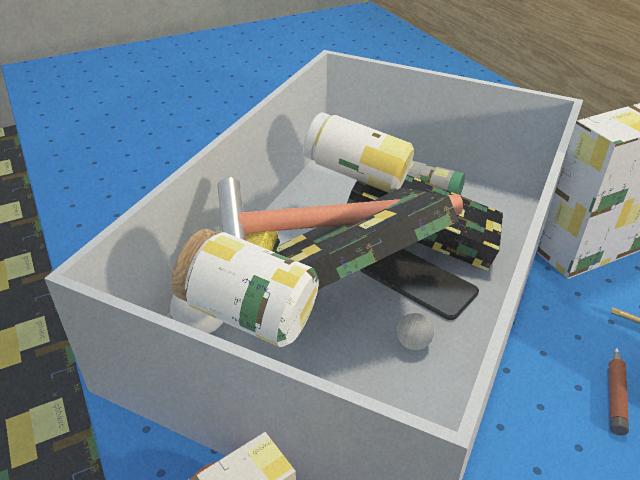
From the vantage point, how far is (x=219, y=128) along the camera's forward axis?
1.125m

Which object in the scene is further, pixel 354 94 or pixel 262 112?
pixel 354 94

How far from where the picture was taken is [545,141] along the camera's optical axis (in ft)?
2.933

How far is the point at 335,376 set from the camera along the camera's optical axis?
26.91 inches

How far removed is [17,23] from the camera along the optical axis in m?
2.484

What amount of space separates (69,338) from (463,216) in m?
0.511

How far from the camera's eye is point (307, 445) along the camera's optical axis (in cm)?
52.6

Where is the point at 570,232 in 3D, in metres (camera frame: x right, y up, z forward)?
(0.323, 0.010, 0.783)

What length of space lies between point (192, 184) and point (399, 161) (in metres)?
0.259

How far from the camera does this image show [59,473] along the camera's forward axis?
1.417 meters

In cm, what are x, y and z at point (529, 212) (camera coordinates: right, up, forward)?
(31.8, 4.2, 92.2)

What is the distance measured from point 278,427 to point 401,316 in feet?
0.893

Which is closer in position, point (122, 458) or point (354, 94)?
point (122, 458)

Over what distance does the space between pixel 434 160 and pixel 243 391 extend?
59.8 centimetres

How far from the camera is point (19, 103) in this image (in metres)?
1.201

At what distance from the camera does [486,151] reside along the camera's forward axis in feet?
3.102

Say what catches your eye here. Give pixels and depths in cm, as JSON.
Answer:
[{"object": "jar", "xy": [245, 286], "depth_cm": 53.6}, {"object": "phone", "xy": [423, 283], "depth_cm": 78.9}]

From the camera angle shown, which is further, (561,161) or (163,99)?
(163,99)
